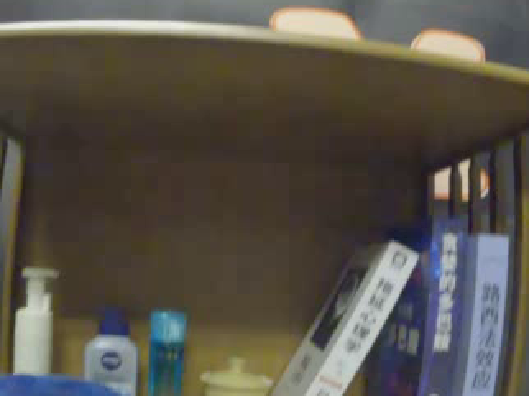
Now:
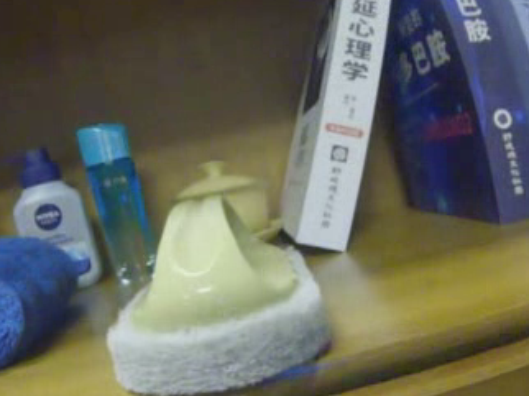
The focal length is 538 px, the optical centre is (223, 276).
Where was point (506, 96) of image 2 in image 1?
[441, 388]
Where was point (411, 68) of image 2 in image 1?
[394, 339]
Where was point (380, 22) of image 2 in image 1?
[384, 313]
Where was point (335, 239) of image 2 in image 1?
out of view
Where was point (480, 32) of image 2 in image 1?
[443, 343]
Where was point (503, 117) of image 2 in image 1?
out of view
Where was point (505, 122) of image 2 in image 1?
out of view
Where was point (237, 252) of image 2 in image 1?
out of view
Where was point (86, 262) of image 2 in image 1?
out of view
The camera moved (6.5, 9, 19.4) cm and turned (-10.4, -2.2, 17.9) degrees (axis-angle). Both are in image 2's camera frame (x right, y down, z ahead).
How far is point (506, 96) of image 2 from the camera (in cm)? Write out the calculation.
In image 1: (441, 388)
Lens distortion: too large to triangulate
Estimated depth ≈ 28.5 cm
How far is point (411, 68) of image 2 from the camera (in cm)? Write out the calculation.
In image 1: (394, 339)
Lens distortion: too large to triangulate
Estimated depth ≈ 36.3 cm
